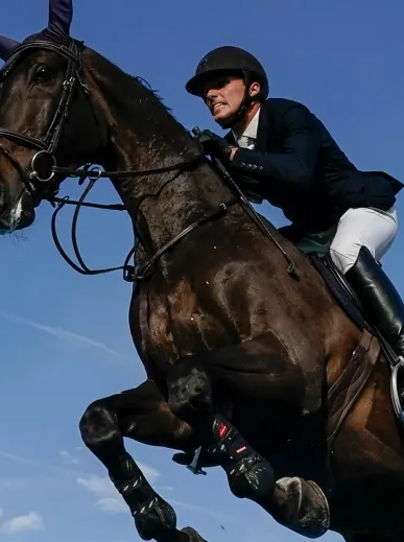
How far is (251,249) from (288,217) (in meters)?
0.76

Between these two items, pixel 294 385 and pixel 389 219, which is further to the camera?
pixel 389 219

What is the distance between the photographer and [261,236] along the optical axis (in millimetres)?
4887

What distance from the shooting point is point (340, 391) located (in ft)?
15.7

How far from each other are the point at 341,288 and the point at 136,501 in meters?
1.46

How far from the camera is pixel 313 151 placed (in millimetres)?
4978

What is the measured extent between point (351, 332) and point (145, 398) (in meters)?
1.06

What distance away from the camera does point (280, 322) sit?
4597 millimetres

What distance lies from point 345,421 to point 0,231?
5.96 ft

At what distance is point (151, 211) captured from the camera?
491cm

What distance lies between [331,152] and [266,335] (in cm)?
123

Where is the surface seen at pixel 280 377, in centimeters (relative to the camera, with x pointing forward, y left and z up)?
(444, -35, -47)

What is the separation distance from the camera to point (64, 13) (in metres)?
5.15

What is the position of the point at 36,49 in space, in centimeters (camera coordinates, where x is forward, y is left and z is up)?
(498, 78, 105)

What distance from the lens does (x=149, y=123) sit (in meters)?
5.09

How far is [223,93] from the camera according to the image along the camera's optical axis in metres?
5.26

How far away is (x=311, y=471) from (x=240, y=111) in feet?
6.12

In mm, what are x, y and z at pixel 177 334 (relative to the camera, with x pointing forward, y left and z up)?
(4629, 110, -292)

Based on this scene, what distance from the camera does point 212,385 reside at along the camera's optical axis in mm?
4374
